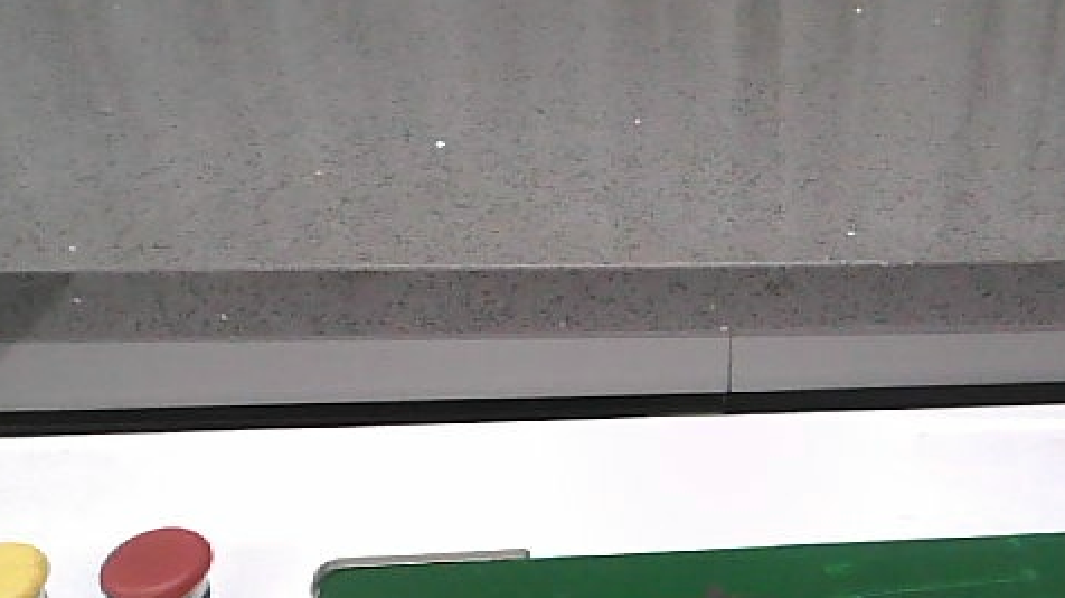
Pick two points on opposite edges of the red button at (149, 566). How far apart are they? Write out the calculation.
Actual span ≈ 3.7 cm
Edges: (104, 566), (209, 566)
Span in the image = 209 − 104 = 105 px
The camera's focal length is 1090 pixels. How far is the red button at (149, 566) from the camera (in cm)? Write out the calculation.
Depth = focal length × actual span ÷ span in the image = 1090 × 3.7 ÷ 105 = 38.4 cm
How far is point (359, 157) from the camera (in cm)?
63.4
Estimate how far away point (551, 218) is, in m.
0.582
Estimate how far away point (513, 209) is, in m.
0.587
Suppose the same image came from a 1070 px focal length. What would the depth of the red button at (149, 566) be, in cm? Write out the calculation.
Depth = focal length × actual span ÷ span in the image = 1070 × 3.7 ÷ 105 = 37.7 cm
